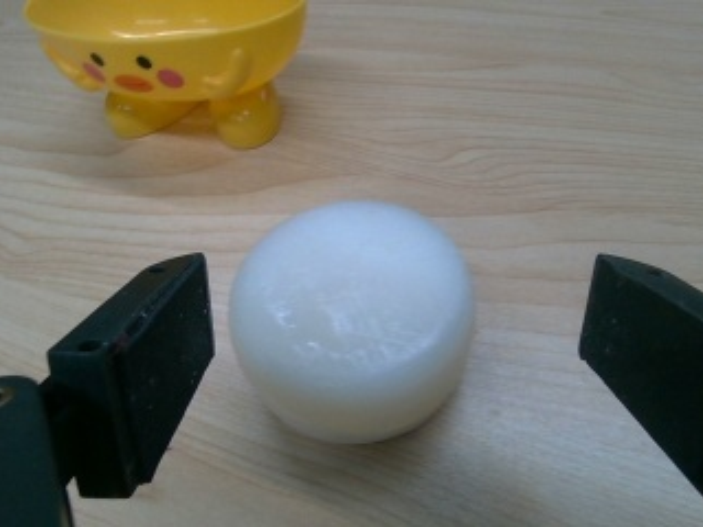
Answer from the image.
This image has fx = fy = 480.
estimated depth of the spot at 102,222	20 cm
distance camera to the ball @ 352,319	12 cm
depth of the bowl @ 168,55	18 cm
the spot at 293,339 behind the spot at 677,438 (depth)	4 cm
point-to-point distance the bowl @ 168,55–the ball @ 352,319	13 cm
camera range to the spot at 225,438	14 cm
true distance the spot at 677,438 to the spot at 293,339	8 cm
